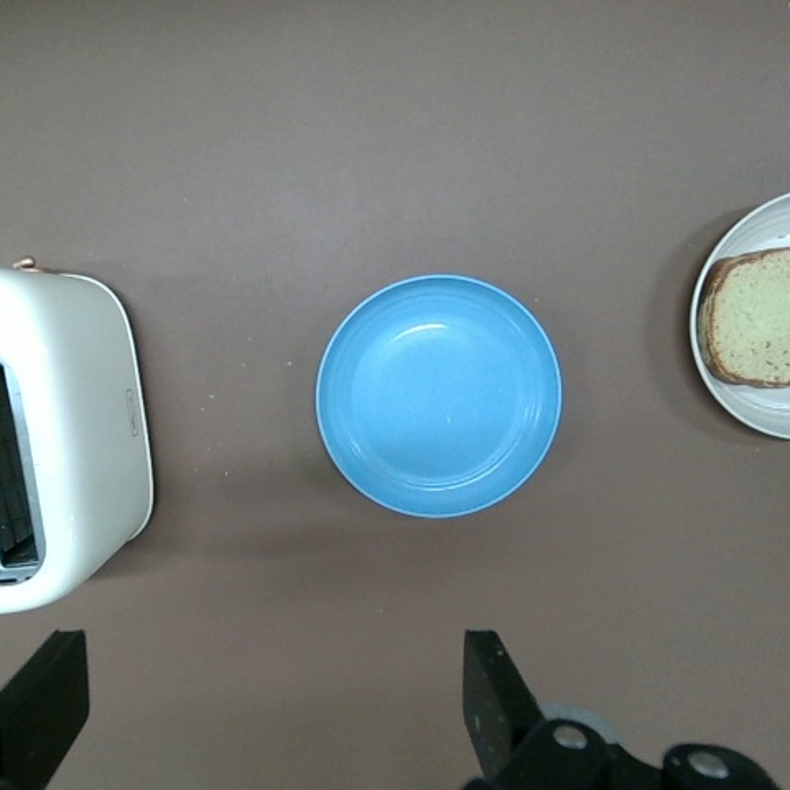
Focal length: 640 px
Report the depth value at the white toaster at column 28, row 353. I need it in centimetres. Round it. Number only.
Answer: 39
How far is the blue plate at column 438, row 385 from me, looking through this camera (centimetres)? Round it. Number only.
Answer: 54
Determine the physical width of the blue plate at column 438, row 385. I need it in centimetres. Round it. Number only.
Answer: 20
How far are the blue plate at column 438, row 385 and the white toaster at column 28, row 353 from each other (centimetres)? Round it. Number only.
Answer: 31
